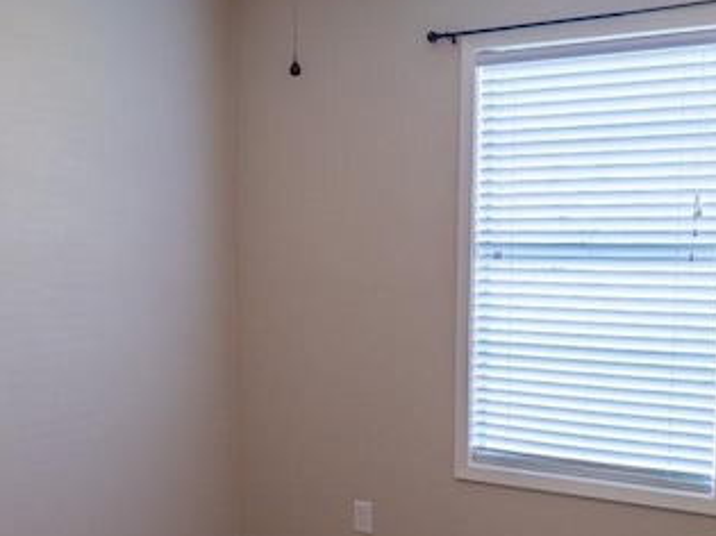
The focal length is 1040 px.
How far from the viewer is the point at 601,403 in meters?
3.59

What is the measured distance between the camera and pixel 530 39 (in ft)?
12.1

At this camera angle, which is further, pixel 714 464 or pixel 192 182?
pixel 192 182

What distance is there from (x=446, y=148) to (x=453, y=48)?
35 centimetres

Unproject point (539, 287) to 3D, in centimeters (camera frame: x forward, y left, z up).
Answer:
(370, -64, -7)

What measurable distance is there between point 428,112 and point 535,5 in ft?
1.71

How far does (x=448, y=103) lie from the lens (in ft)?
12.6

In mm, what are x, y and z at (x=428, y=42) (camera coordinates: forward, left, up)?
(3888, -251, 820)

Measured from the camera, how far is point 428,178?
3.90m

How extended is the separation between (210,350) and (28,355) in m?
0.97

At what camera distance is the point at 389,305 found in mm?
3998

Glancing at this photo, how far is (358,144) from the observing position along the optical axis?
13.3ft

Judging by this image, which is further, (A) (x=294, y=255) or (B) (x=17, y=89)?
(A) (x=294, y=255)

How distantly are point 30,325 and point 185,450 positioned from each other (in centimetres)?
97

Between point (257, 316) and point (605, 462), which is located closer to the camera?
point (605, 462)

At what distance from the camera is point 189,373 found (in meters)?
4.16

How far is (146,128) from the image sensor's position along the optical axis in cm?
392

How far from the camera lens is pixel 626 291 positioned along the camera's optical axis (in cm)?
353

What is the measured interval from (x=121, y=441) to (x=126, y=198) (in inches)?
36.1

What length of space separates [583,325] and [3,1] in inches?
87.2

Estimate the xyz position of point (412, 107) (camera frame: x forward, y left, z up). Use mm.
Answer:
(3928, -197, 590)
